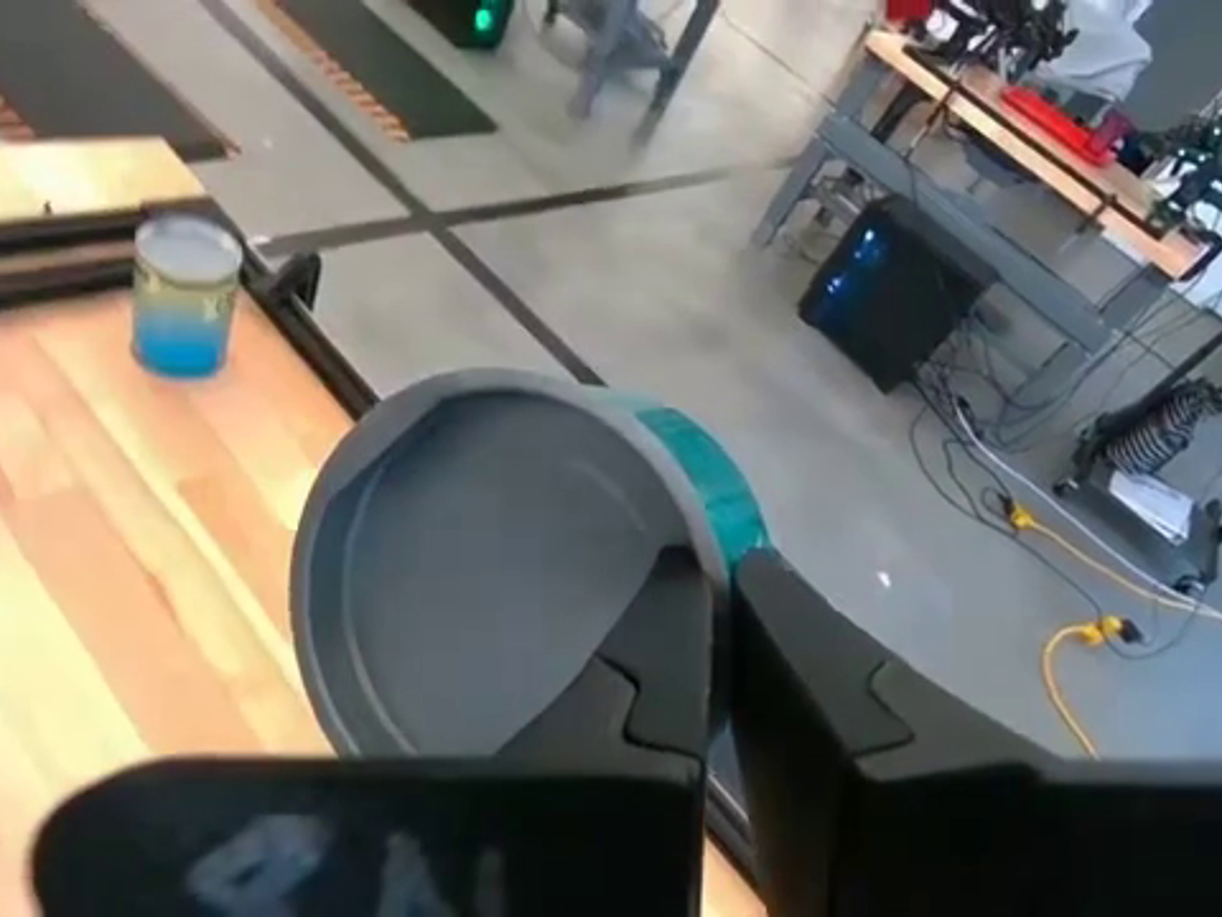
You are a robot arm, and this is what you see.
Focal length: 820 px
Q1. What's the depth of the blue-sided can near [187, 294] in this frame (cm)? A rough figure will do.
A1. 57 centimeters

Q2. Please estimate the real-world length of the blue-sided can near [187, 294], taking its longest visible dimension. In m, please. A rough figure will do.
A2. 0.12 meters

